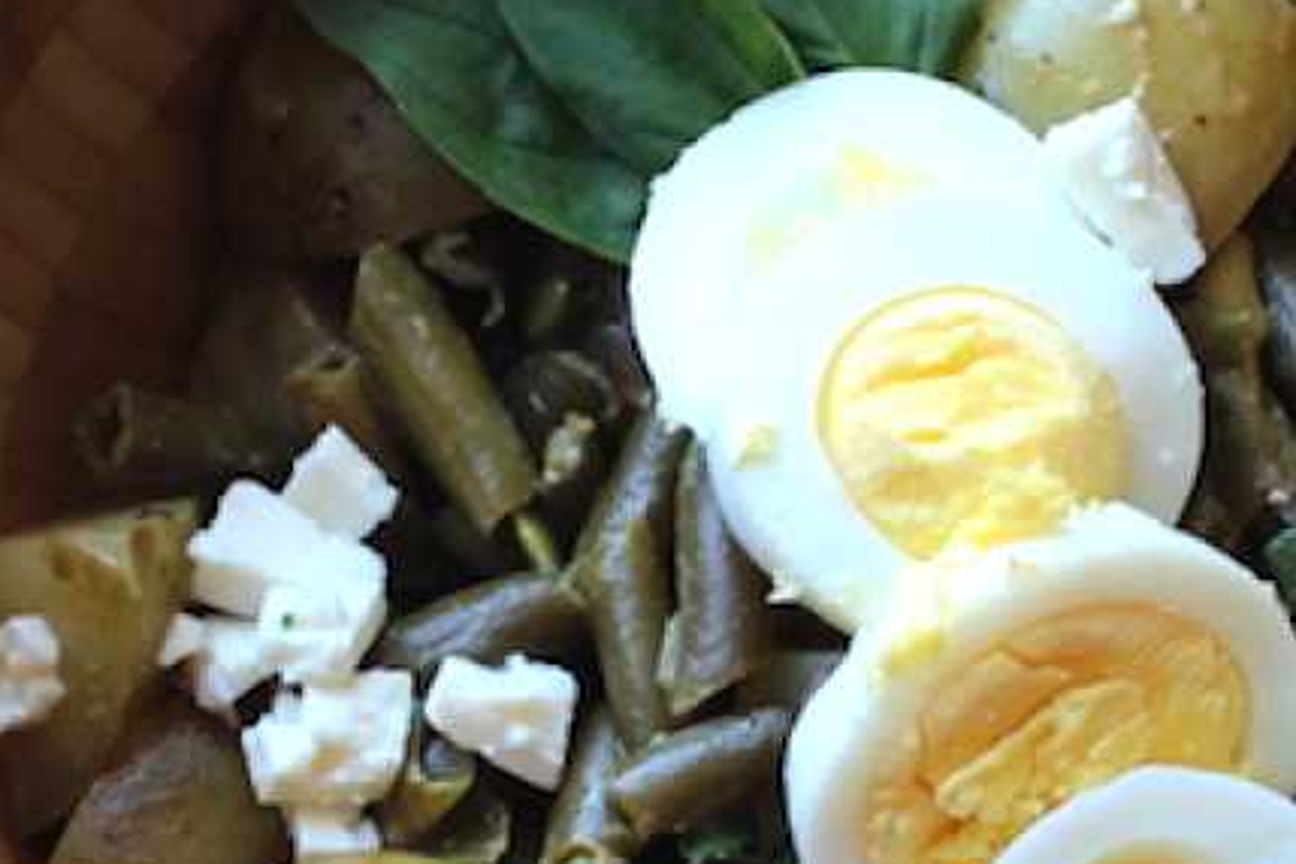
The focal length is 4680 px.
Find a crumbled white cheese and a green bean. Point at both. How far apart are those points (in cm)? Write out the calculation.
Crumbled white cheese: pixel (276, 554), depth ≈ 46.6 cm
Green bean: pixel (629, 572), depth ≈ 46.3 cm
Offset in the image plane ≈ 3.5 cm
Depth offset = 46.6 - 46.3 = 0.3 cm
Straight-line distance = sqrt(offset in the image plane^2 + depth offset^2) = sqrt(3.5^2 + 0.3^2) = 3.5 cm
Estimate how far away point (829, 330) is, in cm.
45.0
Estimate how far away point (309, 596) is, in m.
0.464
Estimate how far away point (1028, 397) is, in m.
0.448
